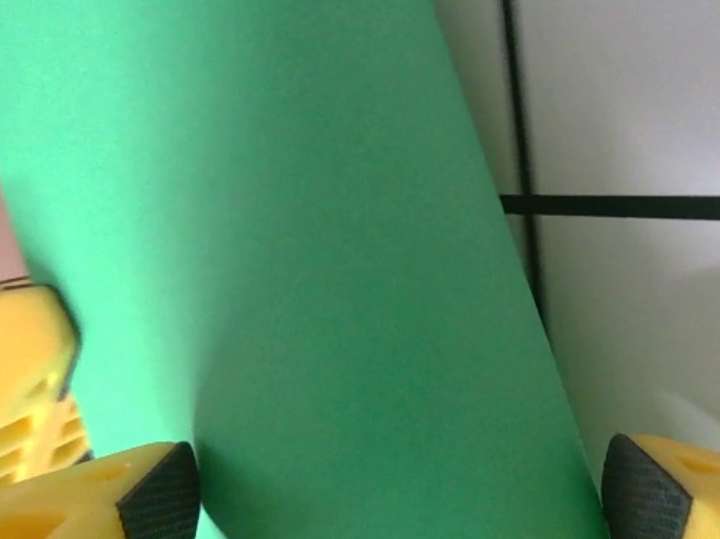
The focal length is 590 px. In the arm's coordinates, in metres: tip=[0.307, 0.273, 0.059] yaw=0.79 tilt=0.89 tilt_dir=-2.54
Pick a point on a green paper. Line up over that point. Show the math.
Green paper: at (246, 180)
Spot straight below the gripper: (400, 468)
Error right in the picture: about -0.022 m
Error up in the picture: about 0.045 m
Picture right, in the arm's axes = (cos(yaw), sin(yaw)) = (cos(0.79), sin(0.79)) = (0.704, 0.710)
Picture up, in the arm's axes = (-sin(yaw), cos(yaw)) = (-0.710, 0.704)
Move = error right * picture right + error up * picture up = -0.022 * (0.704, 0.710) + 0.045 * (-0.710, 0.704) = (-0.047, 0.016) m
New position = tip + move = (0.307, 0.273) + (-0.047, 0.016) = (0.260, 0.289) m
Length of the move = sqrt((-0.047)^2 + 0.016^2) = 0.050 m
Lined up to begin with (within 0.02 m)? 0.050 >= 0.02, so no
